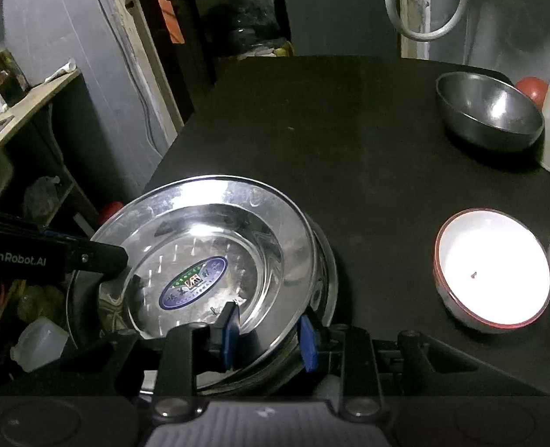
The camera's distance to the point at (163, 0) is greater than its distance to the point at (54, 13) by 53 centimeters.
The camera's distance to the point at (72, 31) is greater than its distance to the point at (332, 139) by 38 centimeters.
The camera's distance to the point at (274, 1) is greater than its distance to the point at (52, 26) by 74 centimeters.
The segment joining the point at (471, 53) and the point at (52, 26) has a length of 116 centimeters.
Measured from the camera, the point at (471, 53) is 56 centimeters away.
The distance separating the point at (274, 1) and the point at (72, 31) is roughly 111 centimeters.
